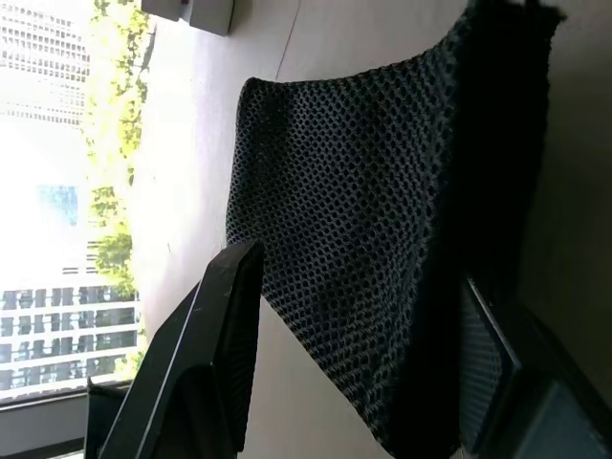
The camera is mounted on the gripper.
Need the farther of the spot at <316, 36> and the spot at <326, 258> from the camera. Answer: the spot at <316, 36>
Say the depth of the spot at <308, 262>. Answer: 13.4 cm
I'm trying to figure out if the spot at <281, 236> or the spot at <391, 75> is closer to the camera. Which? Answer: the spot at <391, 75>
Is the camera more than 46 cm away from the spot at <237, 199>? Reply YES or NO. Answer: NO
